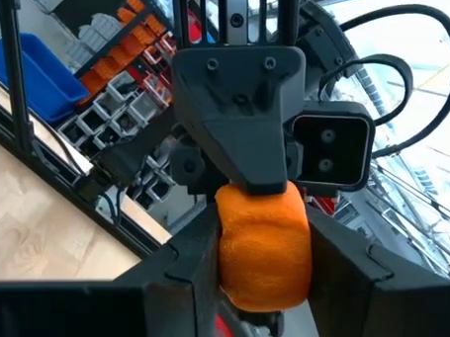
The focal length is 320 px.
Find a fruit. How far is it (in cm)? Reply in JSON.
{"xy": [263, 248], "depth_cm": 8.4}
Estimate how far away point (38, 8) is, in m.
4.346
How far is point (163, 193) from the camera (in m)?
2.487
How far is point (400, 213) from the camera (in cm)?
536.7
